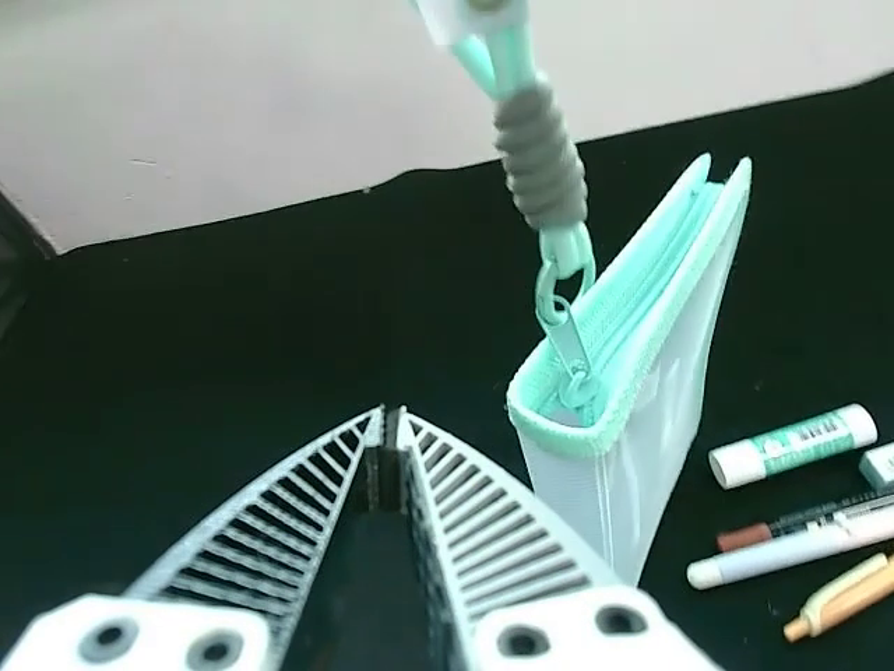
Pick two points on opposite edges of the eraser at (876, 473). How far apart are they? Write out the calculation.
Actual span ≈ 2.0 cm
Edge pixels: (876, 448), (876, 488)
Span in pixels = 488 - 448 = 40 px
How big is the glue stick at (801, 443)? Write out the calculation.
Actual span ≈ 8.5 cm
Edge pixels: (714, 472), (872, 420)
Span in pixels = sqrt((872 - 714)^2 + (472 - 420)^2) = 166 px
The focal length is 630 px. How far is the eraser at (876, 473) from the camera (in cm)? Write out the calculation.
Distance from the camera = focal length * actual span / span in pixels = 630 * 2.0 / 40 = 31.5 cm
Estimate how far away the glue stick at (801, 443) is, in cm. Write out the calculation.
Distance from the camera = focal length * actual span / span in pixels = 630 * 8.5 / 166 = 32.3 cm
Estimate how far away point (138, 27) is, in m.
0.458
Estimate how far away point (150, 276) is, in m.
0.588
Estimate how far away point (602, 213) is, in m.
0.479
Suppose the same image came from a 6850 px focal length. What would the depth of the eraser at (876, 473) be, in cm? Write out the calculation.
Distance from the camera = focal length * actual span / span in pixels = 6850 * 2.0 / 40 = 342.5 cm
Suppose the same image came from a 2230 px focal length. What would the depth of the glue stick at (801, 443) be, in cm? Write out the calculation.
Distance from the camera = focal length * actual span / span in pixels = 2230 * 8.5 / 166 = 114.2 cm
